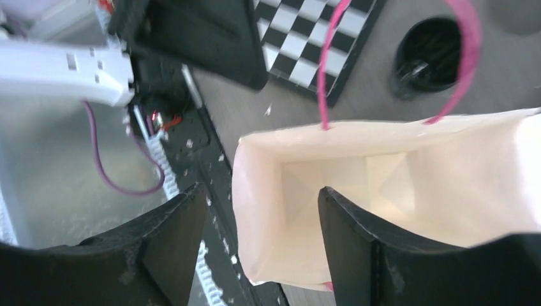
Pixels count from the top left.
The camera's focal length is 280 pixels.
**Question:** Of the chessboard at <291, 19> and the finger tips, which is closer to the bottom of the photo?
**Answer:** the finger tips

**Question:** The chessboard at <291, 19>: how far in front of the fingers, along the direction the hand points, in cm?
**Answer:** 39.5 cm

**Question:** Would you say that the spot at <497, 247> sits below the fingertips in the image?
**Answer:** yep

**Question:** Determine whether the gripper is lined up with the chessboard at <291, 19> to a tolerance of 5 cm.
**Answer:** nope

